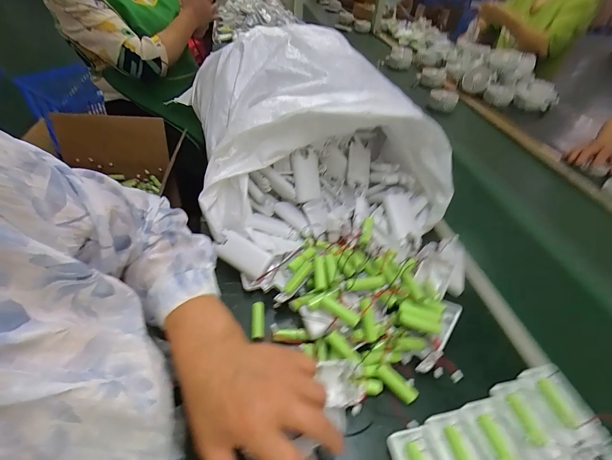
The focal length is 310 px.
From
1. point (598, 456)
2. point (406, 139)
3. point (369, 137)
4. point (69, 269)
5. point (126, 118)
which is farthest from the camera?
point (126, 118)

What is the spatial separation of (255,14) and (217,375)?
4.293 feet

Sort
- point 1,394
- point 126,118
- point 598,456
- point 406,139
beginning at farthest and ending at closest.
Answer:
point 126,118 → point 406,139 → point 598,456 → point 1,394

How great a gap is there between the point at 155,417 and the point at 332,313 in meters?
0.206

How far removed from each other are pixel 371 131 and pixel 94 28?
76.6 centimetres

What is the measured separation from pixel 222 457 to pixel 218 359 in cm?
7.6

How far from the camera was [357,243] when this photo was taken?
43.0 centimetres

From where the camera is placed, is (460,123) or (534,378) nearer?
(534,378)

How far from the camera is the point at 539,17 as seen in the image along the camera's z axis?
1405 mm

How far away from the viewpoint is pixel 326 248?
0.457 metres

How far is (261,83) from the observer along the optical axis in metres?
0.526

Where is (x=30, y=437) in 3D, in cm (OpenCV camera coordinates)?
(-15.7, 11.8, 17.5)

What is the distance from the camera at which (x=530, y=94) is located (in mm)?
1087

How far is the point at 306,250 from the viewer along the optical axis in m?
0.432

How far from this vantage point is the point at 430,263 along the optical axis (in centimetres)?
44.8

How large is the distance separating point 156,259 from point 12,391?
6.62 inches

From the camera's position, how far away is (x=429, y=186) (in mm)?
538

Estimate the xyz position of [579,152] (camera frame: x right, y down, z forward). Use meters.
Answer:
(0.718, -0.202, 0.807)

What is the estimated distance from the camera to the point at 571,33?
4.041ft

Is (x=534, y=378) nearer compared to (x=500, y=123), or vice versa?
(x=534, y=378)

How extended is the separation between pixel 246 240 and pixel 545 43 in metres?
1.673

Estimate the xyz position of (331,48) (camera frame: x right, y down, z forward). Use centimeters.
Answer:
(5.0, -36.0, 60.9)

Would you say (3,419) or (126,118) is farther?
(126,118)
